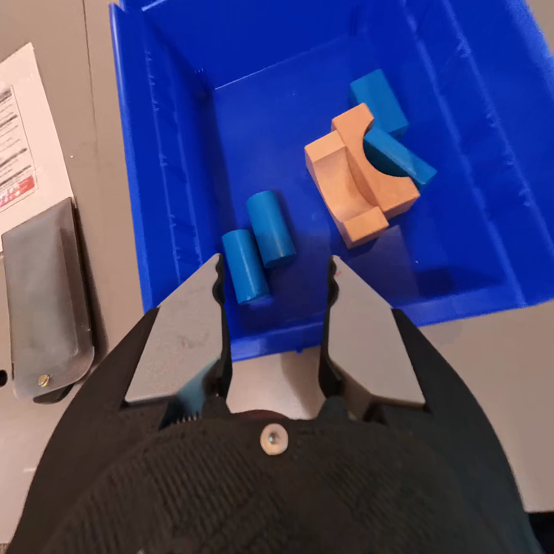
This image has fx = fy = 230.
What's the additional depth of the paper sheet @ (18, 132) compared with the blue bin @ (179, 179) (m)? A rough figure will do. Format: JSON
Answer:
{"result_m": 0.13}
What's the camera's distance to the surface at (235, 184) (m)? A rough figure will do. Format: JSON
Answer:
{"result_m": 0.24}
Checking: how far is the surface at (153, 553) from my camera right now (m)? A rough figure will do. Format: JSON
Answer:
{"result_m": 0.04}
In three-dimensional space, how far apart are the paper sheet @ (18, 132) and the surface at (371, 143) (m)? A rough figure will do. Format: JSON
Answer:
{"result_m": 0.45}
Which has the lower depth value, the surface at (546, 82) or the surface at (549, 370)? Format: JSON
Answer:
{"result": "surface at (546, 82)"}
From where this photo was taken, how far away is the surface at (178, 169) (m)? A rough figure will do. Format: JSON
Answer:
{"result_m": 0.18}
checking depth order, the surface at (371, 143) or the surface at (478, 109) nearer the camera? Format: JSON
Answer:
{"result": "surface at (478, 109)"}
